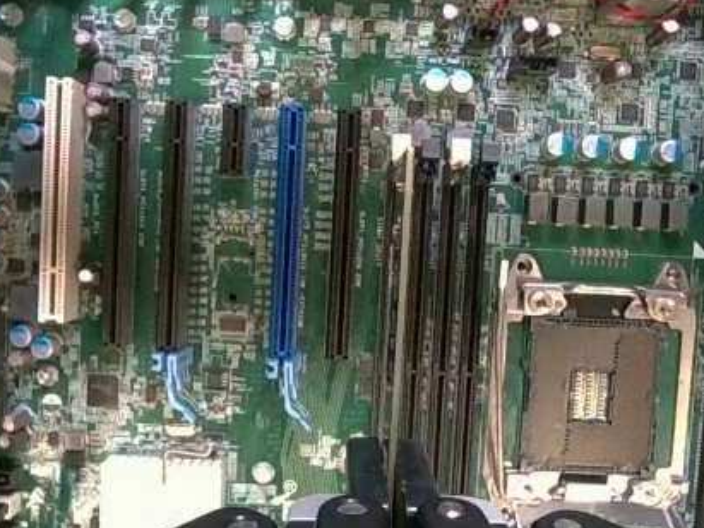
Along the camera's viewing axis, the surface at (57, 93) is 8.9 inches out.
The depth of the large green motherboard at (228, 280) is 9.7 inches.
Relative to the camera, the surface at (110, 172) sits at a depth of 9.1 inches.
Measured from the camera, the surface at (233, 211) is 9.6 inches away.
Measured from the camera, the surface at (173, 357) is 9.1 inches away.
The distance from the camera to the surface at (100, 309) is 9.6 inches.
